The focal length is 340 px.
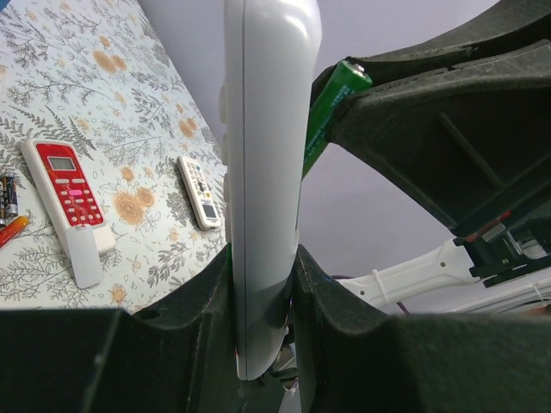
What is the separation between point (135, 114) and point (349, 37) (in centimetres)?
46.6

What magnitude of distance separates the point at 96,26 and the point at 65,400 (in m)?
0.68

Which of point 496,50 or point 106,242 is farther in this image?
point 106,242

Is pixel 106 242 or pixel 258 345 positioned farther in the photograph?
pixel 106 242

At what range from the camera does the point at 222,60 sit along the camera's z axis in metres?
0.78

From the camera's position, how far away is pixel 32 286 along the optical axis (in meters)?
0.29

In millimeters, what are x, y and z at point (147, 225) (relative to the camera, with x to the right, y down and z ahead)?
(-160, 21, 447)

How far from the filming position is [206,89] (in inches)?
31.58

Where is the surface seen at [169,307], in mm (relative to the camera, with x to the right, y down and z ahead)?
(-23, 23, 78)

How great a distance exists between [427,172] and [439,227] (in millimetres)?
720

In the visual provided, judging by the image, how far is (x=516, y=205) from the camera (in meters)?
0.12

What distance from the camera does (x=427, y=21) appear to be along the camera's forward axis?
2.164 ft

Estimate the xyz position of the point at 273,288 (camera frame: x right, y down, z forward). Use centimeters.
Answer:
(0.1, 2.4, 10.3)

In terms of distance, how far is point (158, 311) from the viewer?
2.98 inches

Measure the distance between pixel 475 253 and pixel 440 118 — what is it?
0.45 metres

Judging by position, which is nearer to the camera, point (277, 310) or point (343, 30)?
point (277, 310)

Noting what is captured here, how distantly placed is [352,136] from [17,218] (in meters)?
0.32

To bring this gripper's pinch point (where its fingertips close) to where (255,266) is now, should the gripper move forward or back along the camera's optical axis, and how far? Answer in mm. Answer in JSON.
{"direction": "back", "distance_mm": 54}

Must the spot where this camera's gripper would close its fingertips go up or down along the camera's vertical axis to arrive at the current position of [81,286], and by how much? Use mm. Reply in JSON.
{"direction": "down", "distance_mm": 56}

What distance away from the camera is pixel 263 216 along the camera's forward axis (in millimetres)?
85

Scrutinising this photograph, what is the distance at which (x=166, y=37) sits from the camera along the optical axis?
2.613ft

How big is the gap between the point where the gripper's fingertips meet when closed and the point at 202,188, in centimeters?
43.7

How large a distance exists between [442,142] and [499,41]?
0.05 meters

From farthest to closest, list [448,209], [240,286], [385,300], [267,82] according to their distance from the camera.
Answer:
[385,300] > [448,209] > [240,286] > [267,82]

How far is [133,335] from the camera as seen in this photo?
1.58 inches

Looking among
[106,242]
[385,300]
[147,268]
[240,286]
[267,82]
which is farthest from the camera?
[385,300]

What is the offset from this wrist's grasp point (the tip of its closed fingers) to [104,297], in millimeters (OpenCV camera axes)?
(-166, 71, 192)
